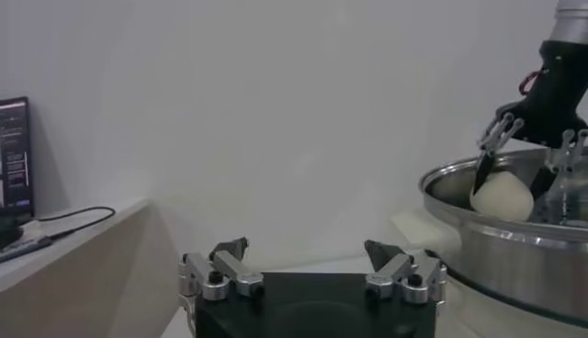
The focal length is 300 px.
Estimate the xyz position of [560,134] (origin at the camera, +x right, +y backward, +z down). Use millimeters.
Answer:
(298, -335, -40)

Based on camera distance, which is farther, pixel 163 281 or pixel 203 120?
pixel 163 281

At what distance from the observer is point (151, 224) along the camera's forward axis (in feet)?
2.240

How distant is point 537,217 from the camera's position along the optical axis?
38.6 centimetres

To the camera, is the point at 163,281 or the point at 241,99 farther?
the point at 163,281

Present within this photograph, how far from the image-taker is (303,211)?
651 mm

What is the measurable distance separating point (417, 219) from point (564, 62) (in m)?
0.218

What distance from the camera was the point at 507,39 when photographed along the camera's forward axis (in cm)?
56.8

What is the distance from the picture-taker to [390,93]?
23.72 inches

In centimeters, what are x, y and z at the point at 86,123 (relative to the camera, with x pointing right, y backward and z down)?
(-46.0, -66.0, -10.3)

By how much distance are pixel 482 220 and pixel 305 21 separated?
50.1 centimetres

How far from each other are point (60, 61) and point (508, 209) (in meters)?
0.873

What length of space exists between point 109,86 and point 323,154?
18.99 inches

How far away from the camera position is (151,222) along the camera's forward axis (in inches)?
26.85

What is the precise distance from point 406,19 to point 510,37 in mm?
197

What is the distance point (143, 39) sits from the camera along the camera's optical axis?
62.7 cm

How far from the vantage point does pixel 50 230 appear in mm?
504

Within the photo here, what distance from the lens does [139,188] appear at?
671mm

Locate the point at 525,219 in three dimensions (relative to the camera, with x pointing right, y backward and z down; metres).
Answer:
(0.296, -0.384, 0.062)

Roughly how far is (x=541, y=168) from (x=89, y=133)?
82.6 cm

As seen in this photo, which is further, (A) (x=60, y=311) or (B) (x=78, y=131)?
(A) (x=60, y=311)

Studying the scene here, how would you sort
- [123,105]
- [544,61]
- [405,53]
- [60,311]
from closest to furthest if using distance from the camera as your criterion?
[544,61]
[405,53]
[123,105]
[60,311]

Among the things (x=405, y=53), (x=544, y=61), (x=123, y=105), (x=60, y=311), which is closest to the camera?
(x=544, y=61)
